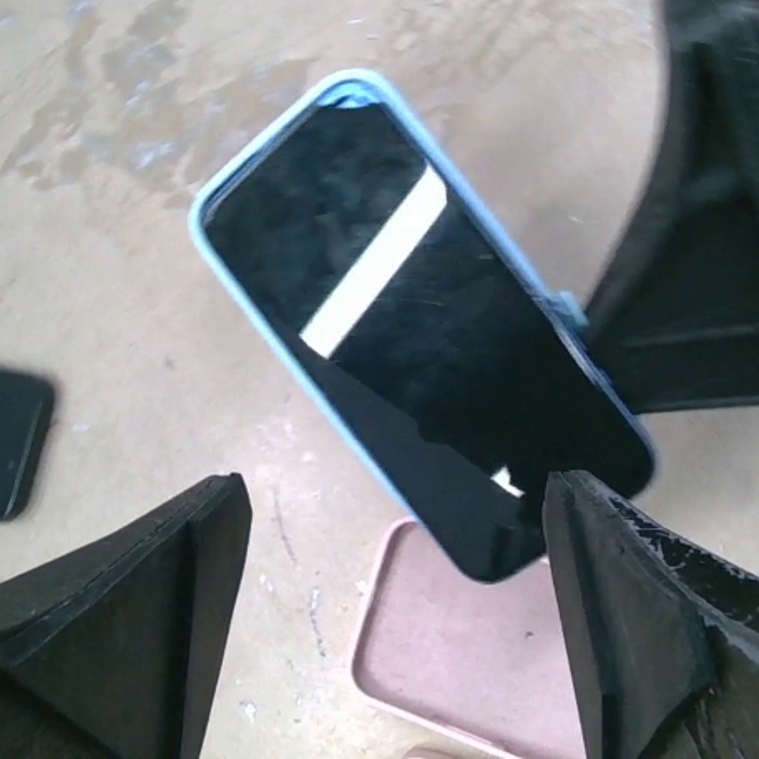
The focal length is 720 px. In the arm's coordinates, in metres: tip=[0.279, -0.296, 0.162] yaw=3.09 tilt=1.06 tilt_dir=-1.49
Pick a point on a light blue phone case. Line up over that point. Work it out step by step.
Light blue phone case: at (351, 82)
Spot straight below the gripper: (465, 498)
Error right in the image ≈ -0.024 m
Error up in the image ≈ 0.117 m
Image right, in the arm's axes = (cos(yaw), sin(yaw)) = (cos(3.09), sin(3.09)) = (-0.999, 0.052)
Image up, in the arm's axes = (-sin(yaw), cos(yaw)) = (-0.052, -0.999)
Move = error right · image right + error up · image up = -0.024 · (-0.999, 0.052) + 0.117 · (-0.052, -0.999) = (0.018, -0.118) m
Target = tip + move = (0.279, -0.296) + (0.018, -0.118) = (0.297, -0.414) m
Distance to move = √(0.018² + (-0.118)²) = 0.119 m
Already lined up (within 0.02 m)? 0.119 ≥ 0.02, so no
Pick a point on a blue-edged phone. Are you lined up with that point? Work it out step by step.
Blue-edged phone: at (381, 278)
Spot straight below the gripper: (465, 498)
Error right in the image ≈ -0.020 m
Error up in the image ≈ 0.064 m
Image right, in the arm's axes = (cos(yaw), sin(yaw)) = (cos(3.09), sin(3.09)) = (-0.999, 0.052)
Image up, in the arm's axes = (-sin(yaw), cos(yaw)) = (-0.052, -0.999)
Move = error right · image right + error up · image up = -0.020 · (-0.999, 0.052) + 0.064 · (-0.052, -0.999) = (0.017, -0.065) m
Target = tip + move = (0.279, -0.296) + (0.017, -0.065) = (0.296, -0.361) m
Distance to move = √(0.017² + (-0.065)²) = 0.067 m
Lined up (within 0.02 m)? 0.067 ≥ 0.02, so no
